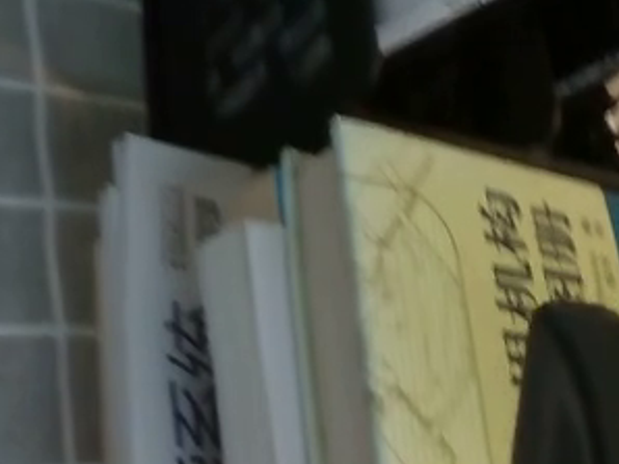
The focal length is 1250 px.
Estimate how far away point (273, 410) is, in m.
0.309
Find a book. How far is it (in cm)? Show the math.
Location: (246, 261)
Edges: (216, 397), (300, 389)
Size in pixels = sqrt((300 - 216)**2 + (397 - 389)**2) = 84 px
True size ~ 2.1 cm
Depth = focal length * true size / size in pixels = 1250 * 2.1 / 84 = 31.2 cm
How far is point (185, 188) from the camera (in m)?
0.363
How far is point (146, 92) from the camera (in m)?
0.442
